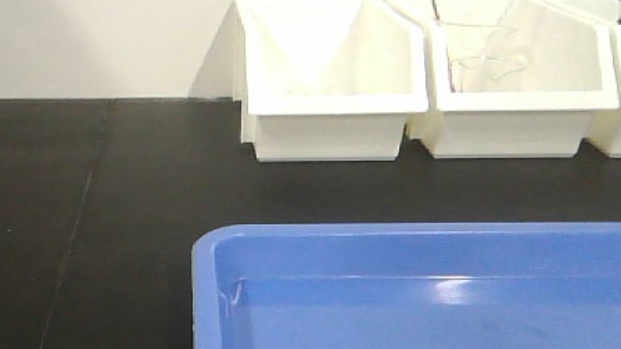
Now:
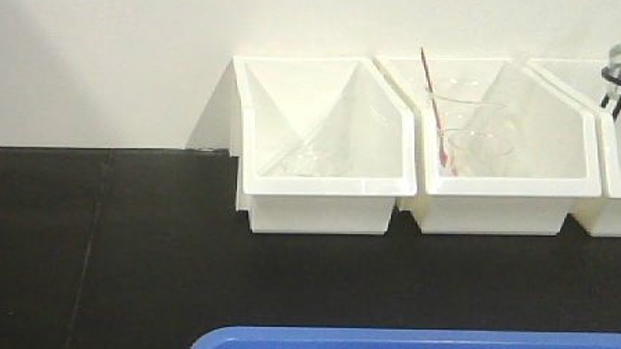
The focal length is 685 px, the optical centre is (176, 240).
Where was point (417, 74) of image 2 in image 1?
[425, 6]
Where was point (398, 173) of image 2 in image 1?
[408, 90]
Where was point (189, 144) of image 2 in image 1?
[191, 93]
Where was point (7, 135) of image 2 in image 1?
[6, 85]
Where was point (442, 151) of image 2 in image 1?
[452, 81]
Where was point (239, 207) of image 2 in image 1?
[243, 140]
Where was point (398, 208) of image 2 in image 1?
[408, 135]
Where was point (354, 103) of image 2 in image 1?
[359, 39]
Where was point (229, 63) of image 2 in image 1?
[230, 4]
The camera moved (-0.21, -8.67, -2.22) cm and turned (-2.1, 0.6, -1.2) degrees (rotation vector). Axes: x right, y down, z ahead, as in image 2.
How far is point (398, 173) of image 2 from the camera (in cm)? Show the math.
Match in image 1: (408, 90)
Lens distortion: small
With the camera's turn undone = (408, 90) rotated by (2.1, -0.6, 1.2) degrees = (405, 69)
Shift in y = 69 - 173 = -104 px
Pixels from centre = 69 - 240 = -171 px
Depth = (focal length * move down - pixels from centre * move ahead) / shift = (685 * (-8.67) - (-171) * (-2.22)) / (-104) = (-5938.95 - 379.62) / (-104) = -6318.57 / (-104) = 60.8 cm
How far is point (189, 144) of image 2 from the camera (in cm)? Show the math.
Match in image 1: (191, 93)
Lens distortion: small
With the camera's turn undone = (191, 93) rotated by (2.1, -0.6, 1.2) degrees = (187, 67)
Shift in y = 67 - 144 = -77 px
Pixels from centre = 67 - 240 = -173 px
Depth = (focal length * move down - pixels from centre * move ahead) / shift = (685 * (-8.67) - (-173) * (-2.22)) / (-77) = (-5938.95 - 384.06) / (-77) = -6323.01 / (-77) = 82.1 cm
